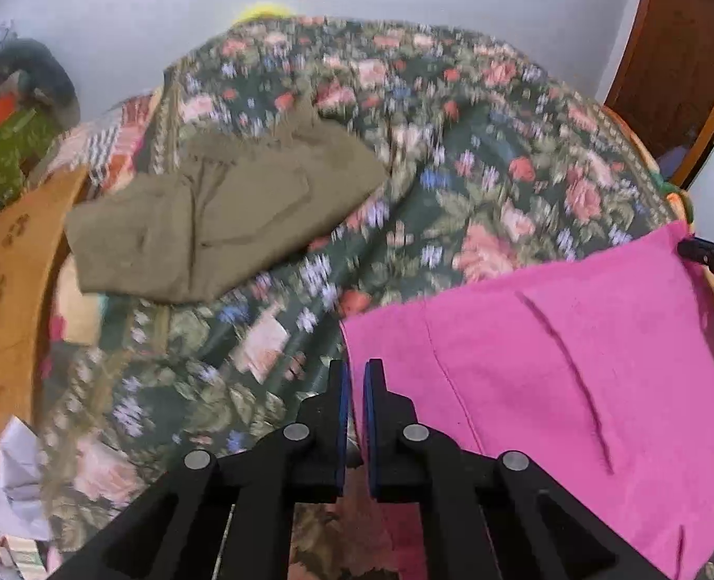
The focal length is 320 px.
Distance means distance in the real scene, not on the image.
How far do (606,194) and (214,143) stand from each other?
431 mm

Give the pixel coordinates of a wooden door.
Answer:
[679, 57]

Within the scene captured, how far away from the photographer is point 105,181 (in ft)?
1.51

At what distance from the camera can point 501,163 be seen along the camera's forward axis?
0.784 feet

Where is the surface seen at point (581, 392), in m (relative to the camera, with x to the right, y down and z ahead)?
(0.098, 0.045, 0.111)

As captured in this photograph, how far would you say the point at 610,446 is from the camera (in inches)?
3.61

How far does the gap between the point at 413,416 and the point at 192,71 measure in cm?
55.6

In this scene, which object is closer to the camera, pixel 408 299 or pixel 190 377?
pixel 408 299

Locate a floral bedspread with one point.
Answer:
(460,135)

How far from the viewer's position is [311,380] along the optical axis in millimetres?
165

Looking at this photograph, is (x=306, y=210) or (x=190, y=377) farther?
(x=306, y=210)

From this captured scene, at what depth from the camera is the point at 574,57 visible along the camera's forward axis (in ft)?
4.02

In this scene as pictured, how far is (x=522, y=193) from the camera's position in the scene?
229mm

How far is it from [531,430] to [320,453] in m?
0.09

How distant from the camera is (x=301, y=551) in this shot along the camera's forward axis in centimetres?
10.2

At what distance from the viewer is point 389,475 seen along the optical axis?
65mm

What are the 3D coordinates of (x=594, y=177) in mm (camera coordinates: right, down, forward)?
(245, -116, 251)

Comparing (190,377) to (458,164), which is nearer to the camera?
(190,377)

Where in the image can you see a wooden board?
(1, 292)

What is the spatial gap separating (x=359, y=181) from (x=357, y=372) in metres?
0.17
